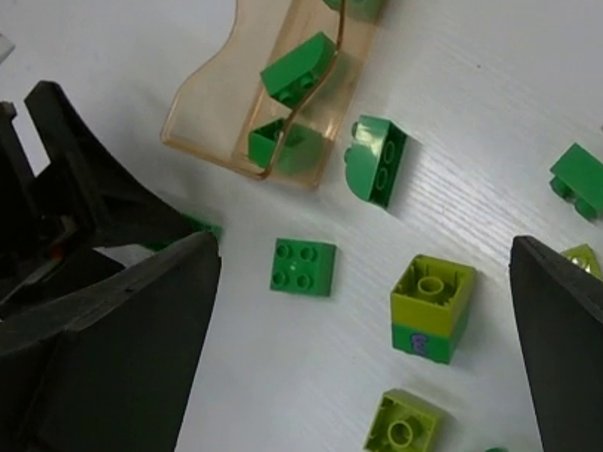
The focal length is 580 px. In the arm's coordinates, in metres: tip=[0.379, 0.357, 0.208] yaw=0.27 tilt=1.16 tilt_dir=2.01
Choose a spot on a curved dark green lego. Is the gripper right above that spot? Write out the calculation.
Curved dark green lego: at (373, 157)
Where the gripper would land: (497, 291)
Offset right in the image ≈ -0.060 m
Offset up in the image ≈ 0.073 m
Image right, in the arm's axes = (cos(yaw), sin(yaw)) = (cos(0.27), sin(0.27)) = (0.964, 0.267)
Image up, in the arm's axes = (-sin(yaw), cos(yaw)) = (-0.267, 0.964)
Move = offset right × image right + offset up × image up = -0.060 × (0.964, 0.267) + 0.073 × (-0.267, 0.964) = (-0.077, 0.054) m
Target = tip + move = (0.379, 0.357) + (-0.077, 0.054) = (0.302, 0.411) m
Length of the move = √((-0.077)² + 0.054²) = 0.094 m
Lined up (within 0.02 m)? 0.094 ≥ 0.02, so no
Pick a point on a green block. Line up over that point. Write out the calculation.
Green block: at (586, 182)
Where the gripper would land: (497, 291)
Offset right in the image ≈ 0.051 m
Offset up in the image ≈ 0.050 m
Image right, in the arm's axes = (cos(yaw), sin(yaw)) = (cos(0.27), sin(0.27)) = (0.964, 0.267)
Image up, in the arm's axes = (-sin(yaw), cos(yaw)) = (-0.267, 0.964)
Move = offset right × image right + offset up × image up = 0.051 × (0.964, 0.267) + 0.050 × (-0.267, 0.964) = (0.036, 0.062) m
Target = tip + move = (0.379, 0.357) + (0.036, 0.062) = (0.415, 0.419) m
Length of the move = √(0.036² + 0.062²) = 0.072 m
Lined up before the move (within 0.02 m)? 0.072 ≥ 0.02, so no
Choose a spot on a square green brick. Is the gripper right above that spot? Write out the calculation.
Square green brick: at (303, 263)
Where the gripper would land: (497, 291)
Offset right in the image ≈ -0.108 m
Offset up in the image ≈ 0.018 m
Image right, in the arm's axes = (cos(yaw), sin(yaw)) = (cos(0.27), sin(0.27)) = (0.964, 0.267)
Image up, in the arm's axes = (-sin(yaw), cos(yaw)) = (-0.267, 0.964)
Move = offset right × image right + offset up × image up = -0.108 × (0.964, 0.267) + 0.018 × (-0.267, 0.964) = (-0.109, -0.011) m
Target = tip + move = (0.379, 0.357) + (-0.109, -0.011) = (0.270, 0.346) m
Length of the move = √((-0.109)² + (-0.011)²) = 0.110 m
Lined up (within 0.02 m)? 0.110 ≥ 0.02, so no
